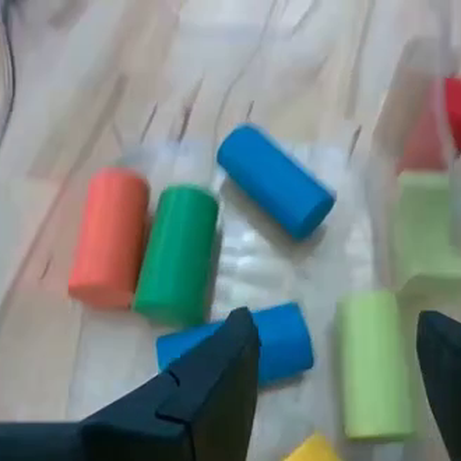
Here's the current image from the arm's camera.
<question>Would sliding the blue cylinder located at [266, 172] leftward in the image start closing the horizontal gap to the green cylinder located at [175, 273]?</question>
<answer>Yes.</answer>
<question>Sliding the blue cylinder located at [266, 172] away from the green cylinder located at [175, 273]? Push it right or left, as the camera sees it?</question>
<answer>Right.</answer>
